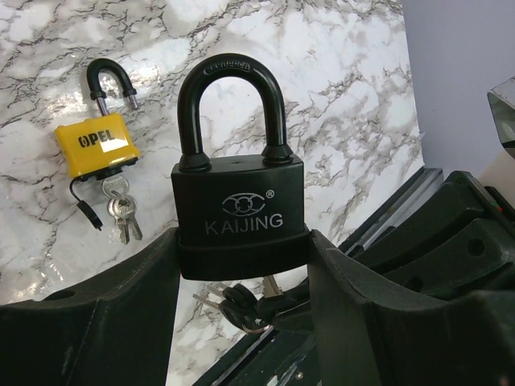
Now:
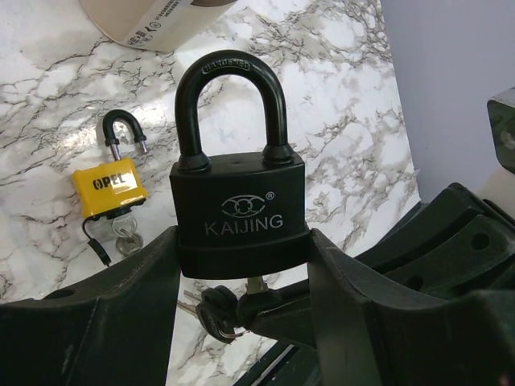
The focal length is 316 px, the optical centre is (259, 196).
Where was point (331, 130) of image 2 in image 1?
[335, 88]
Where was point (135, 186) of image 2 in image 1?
[126, 144]
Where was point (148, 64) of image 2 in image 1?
[135, 7]
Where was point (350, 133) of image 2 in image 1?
[355, 92]
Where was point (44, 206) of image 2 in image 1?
[27, 165]
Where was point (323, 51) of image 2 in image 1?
[330, 0]
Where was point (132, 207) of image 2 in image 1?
[123, 167]
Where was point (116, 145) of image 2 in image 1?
[103, 99]
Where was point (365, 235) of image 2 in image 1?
[367, 200]
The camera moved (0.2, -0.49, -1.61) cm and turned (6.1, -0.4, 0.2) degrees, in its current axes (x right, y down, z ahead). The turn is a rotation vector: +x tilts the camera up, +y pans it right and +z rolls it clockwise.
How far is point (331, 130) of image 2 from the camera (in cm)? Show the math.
Match in image 1: (335, 88)
Lens distortion: small
With the camera's turn undone = (335, 88) rotated by (-6.1, 0.4, -0.2) degrees = (335, 124)
Disparity in y = 124 − 130 = -6 px, too small to triangulate
Depth by eye ≈ 44.3 cm
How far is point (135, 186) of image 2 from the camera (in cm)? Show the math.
Match in image 1: (126, 144)
Lens distortion: small
With the camera's turn undone = (126, 144) rotated by (-6.1, 0.4, -0.2) degrees = (130, 179)
Disparity in y = 179 − 186 = -7 px, too small to triangulate
Depth by eye ≈ 24.3 cm
